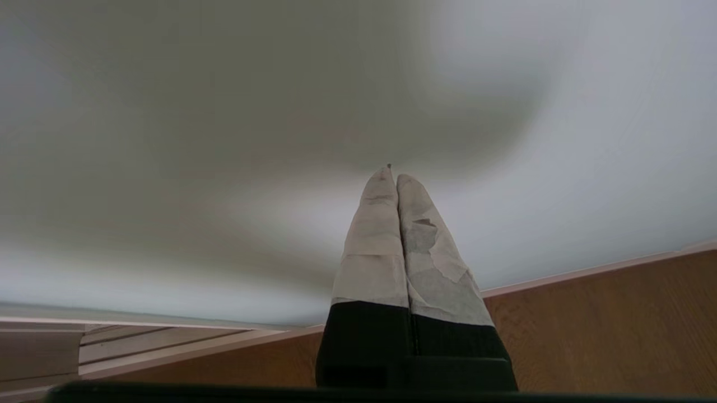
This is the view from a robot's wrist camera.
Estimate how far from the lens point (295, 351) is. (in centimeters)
86.2 cm
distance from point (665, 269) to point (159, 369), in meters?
1.262 m
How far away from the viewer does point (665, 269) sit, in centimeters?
86.9 cm
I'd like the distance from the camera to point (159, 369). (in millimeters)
874 mm
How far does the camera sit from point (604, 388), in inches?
30.4 in
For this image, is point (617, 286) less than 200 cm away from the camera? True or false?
True
